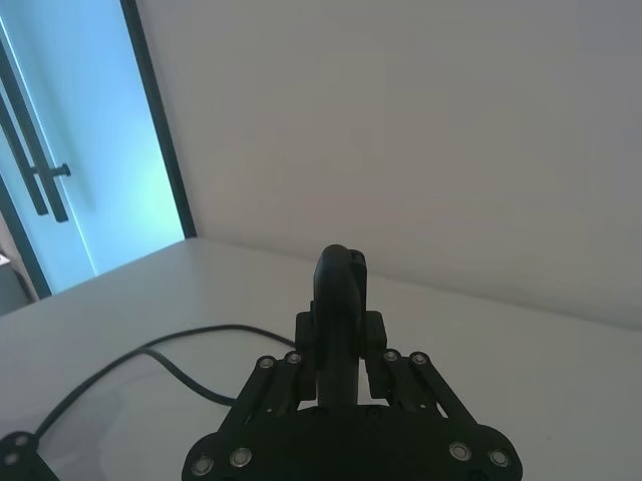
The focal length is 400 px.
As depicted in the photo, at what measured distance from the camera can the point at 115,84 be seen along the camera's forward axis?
0.844 m

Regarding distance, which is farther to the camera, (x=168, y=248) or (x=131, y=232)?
(x=131, y=232)

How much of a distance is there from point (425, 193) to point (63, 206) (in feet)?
4.061

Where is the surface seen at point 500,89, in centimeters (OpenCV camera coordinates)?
(17.2, -14.6, 37.9)

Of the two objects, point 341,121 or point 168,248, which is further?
point 168,248

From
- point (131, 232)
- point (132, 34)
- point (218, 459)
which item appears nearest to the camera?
point (218, 459)

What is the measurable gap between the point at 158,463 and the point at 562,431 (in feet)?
0.990

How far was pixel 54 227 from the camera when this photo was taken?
140.7cm

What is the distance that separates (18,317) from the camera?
0.527 metres

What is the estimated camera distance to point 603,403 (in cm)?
30.0

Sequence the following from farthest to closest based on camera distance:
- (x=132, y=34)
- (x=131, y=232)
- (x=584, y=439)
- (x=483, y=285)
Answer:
(x=131, y=232)
(x=132, y=34)
(x=483, y=285)
(x=584, y=439)

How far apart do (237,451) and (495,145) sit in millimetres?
391

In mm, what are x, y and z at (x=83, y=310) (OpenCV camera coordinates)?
(-320, 93, 523)

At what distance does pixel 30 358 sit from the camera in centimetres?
44.1

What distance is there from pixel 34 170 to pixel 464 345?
139.5cm

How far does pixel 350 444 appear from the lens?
4.07 inches

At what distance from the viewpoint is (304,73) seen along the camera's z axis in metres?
0.502

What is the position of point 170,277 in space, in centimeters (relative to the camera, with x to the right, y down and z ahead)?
(-22.8, 5.5, 58.6)

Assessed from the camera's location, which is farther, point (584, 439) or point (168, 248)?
point (168, 248)

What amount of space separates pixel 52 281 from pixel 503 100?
6.082ft

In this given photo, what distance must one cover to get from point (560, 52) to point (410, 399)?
34.9cm

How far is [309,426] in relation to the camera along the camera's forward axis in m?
0.110

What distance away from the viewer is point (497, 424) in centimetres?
29.5
